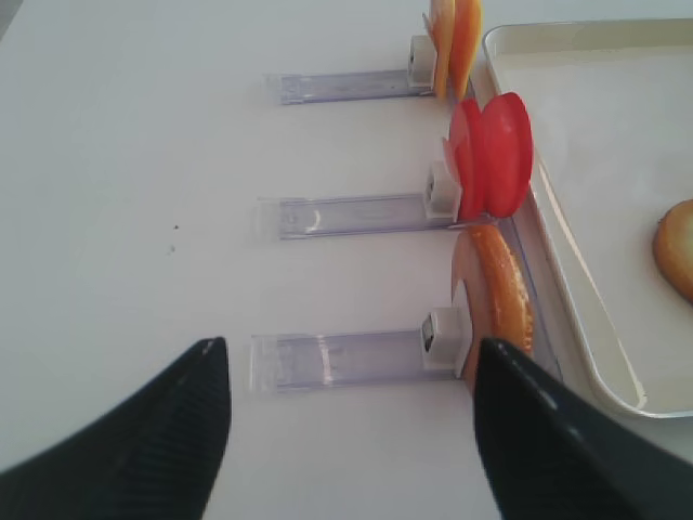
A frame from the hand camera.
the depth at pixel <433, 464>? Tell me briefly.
The depth of pixel <433, 464> is 29.6 centimeters.

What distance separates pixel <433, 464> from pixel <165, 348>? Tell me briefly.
The distance from pixel <433, 464> to pixel <165, 348> is 17.8 centimeters.

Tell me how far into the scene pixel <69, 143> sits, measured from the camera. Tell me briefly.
The distance from the camera to pixel <69, 143> is 45.2 centimeters.

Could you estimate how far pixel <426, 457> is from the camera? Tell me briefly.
Relative to the camera, pixel <426, 457> sits at a depth of 29.8 centimeters.

